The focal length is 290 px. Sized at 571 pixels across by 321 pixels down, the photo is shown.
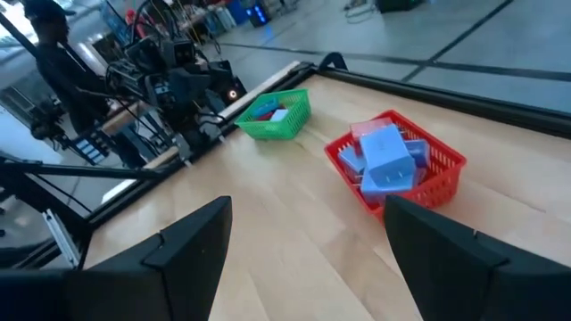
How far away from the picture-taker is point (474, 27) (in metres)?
2.257

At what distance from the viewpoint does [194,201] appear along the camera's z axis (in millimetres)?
598

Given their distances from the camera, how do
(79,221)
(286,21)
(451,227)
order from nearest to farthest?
1. (451,227)
2. (79,221)
3. (286,21)

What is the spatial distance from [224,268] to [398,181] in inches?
10.61

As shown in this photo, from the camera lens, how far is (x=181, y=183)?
27.20 inches

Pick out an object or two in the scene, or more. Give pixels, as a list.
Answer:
- red mesh basket (434, 181)
- green mesh basket (290, 120)

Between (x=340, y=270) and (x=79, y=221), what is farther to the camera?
(x=79, y=221)

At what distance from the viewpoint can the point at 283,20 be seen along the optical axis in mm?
5527

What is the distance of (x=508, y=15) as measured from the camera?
2.153 meters

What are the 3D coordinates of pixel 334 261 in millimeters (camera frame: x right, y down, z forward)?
(58, 120, 342)

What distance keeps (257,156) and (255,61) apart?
4207 millimetres

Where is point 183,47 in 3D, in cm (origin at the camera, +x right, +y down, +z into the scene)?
(-19.6, -21.7, 55.8)

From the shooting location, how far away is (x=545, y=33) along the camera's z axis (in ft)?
5.912

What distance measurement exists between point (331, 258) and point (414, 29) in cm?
299.0

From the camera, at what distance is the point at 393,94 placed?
542 mm

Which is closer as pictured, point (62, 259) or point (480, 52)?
point (62, 259)

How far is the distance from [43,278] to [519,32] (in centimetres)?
264.0

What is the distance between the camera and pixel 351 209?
1.269ft
